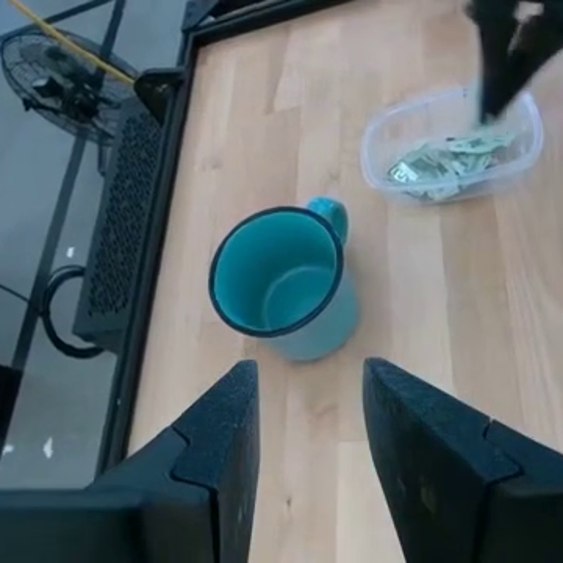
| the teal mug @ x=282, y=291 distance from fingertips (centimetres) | 37.3 |
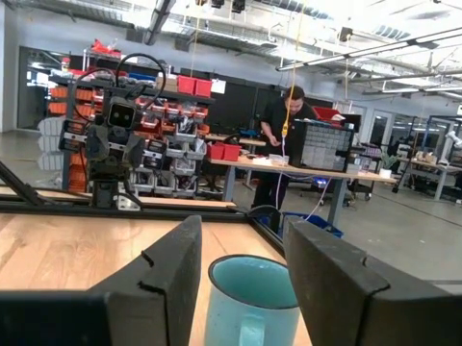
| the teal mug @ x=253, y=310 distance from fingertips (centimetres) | 21.5 |
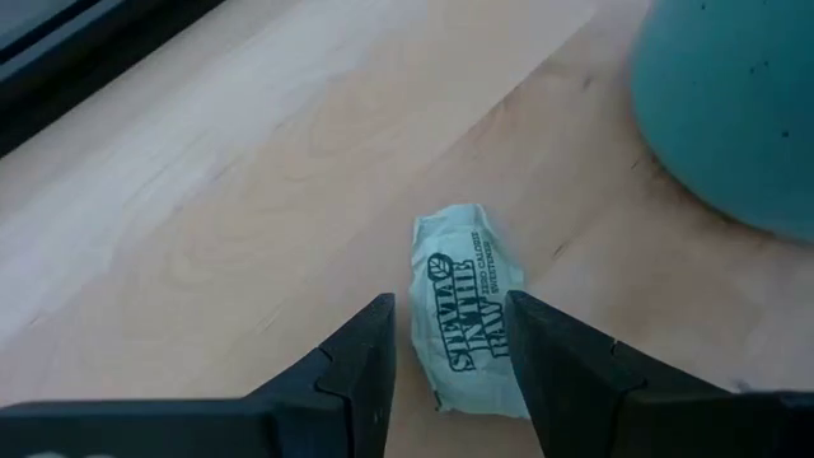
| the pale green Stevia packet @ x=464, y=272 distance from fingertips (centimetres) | 1.4 |
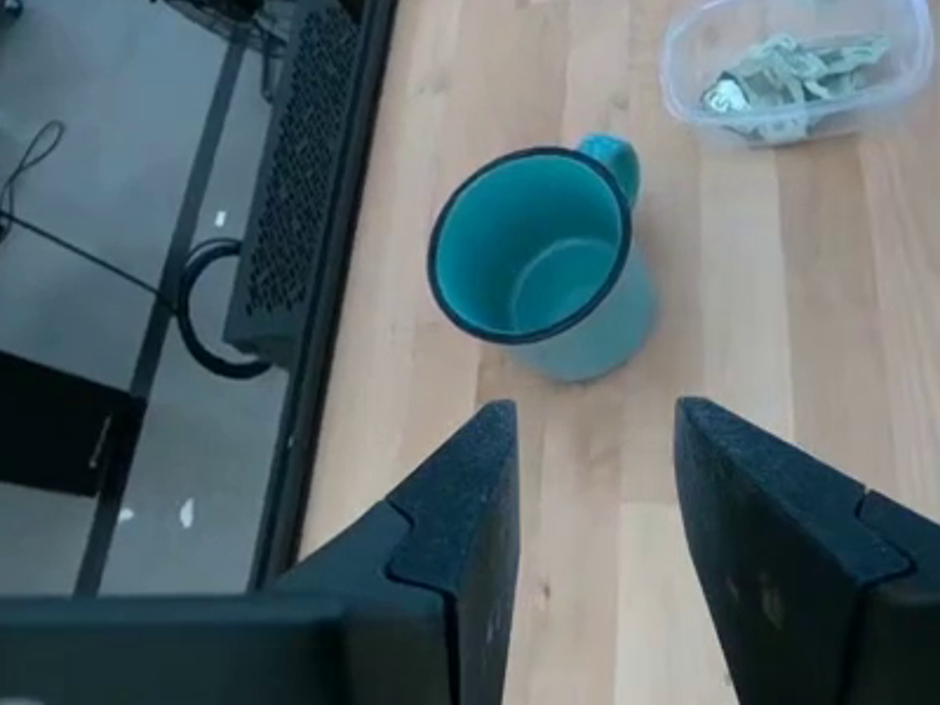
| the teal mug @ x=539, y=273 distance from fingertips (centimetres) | 37.2 |
